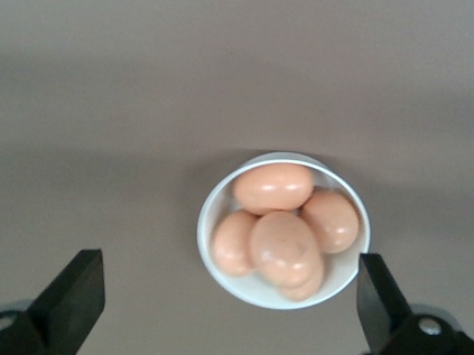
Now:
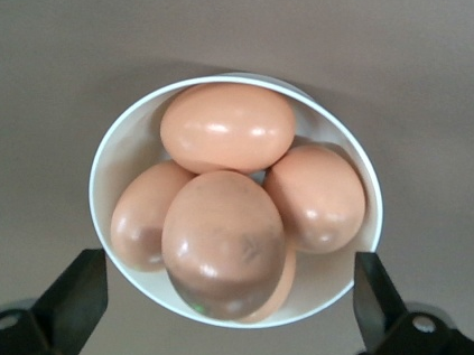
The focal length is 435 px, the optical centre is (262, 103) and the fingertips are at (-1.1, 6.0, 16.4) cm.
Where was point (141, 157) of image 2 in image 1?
[221, 211]
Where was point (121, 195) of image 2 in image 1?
[215, 235]
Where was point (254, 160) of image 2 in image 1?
[292, 203]
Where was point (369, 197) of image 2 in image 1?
[361, 218]
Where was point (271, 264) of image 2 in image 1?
[313, 258]
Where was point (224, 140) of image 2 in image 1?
[273, 194]
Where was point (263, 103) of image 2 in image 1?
[292, 170]
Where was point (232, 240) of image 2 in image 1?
[291, 246]
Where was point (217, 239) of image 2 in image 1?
[282, 248]
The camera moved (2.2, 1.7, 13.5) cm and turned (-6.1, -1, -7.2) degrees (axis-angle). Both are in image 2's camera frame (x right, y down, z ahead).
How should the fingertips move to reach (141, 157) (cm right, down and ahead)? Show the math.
Same point in image 1: (221, 211)
Lens distortion: small
Corrected for the turn = (221, 211) rotated by (6.1, 1, 7.2) degrees = (219, 158)
Parallax in x = 219 - 141 = 78 px
Pixels from centre = 219 - 262 = -43 px
Depth = (focal length * move right - pixels from centre * move ahead) / parallax = (435 * 2.2 - (-43) * 13.5) / 78 = (957 - (-580.5)) / 78 = 1537.5 / 78 = 19.7 cm
Right of the camera = (x - centre x) * depth / focal length = (141 - 262) * 19.7 / 435 = -5.5 cm
Down from the camera = (y - centre y) * depth / focal length = (157 - 103) * 19.7 / 435 = 2.4 cm
Offset = (right, down, depth) - fingertips = (-5.5, 2.4, 19.7) - (-1.1, 6.0, 16.4) = (-4.4, -3.6, 3.3) cm
Would closing now pinch that exact spot? no
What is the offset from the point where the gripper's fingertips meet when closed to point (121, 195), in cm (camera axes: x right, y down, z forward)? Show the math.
Same point in image 1: (215, 235)
Lens distortion: small
Corrected for the turn = (215, 235) rotated by (6.1, 1, 7.2) degrees = (211, 180)
Parallax in x = 211 - 121 = 90 px
Pixels from centre = 211 - 262 = -51 px
Depth = (focal length * move right - pixels from centre * move ahead) / parallax = (435 * 2.2 - (-51) * 13.5) / 90 = (957 - (-688.5)) / 90 = 1645.5 / 90 = 18.3 cm
Right of the camera = (x - centre x) * depth / focal length = (121 - 262) * 18.3 / 435 = -5.9 cm
Down from the camera = (y - centre y) * depth / focal length = (195 - 103) * 18.3 / 435 = 3.9 cm
Offset = (right, down, depth) - fingertips = (-5.9, 3.9, 18.3) - (-1.1, 6.0, 16.4) = (-4.8, -2.1, 1.9) cm
Would closing now pinch that exact spot? no
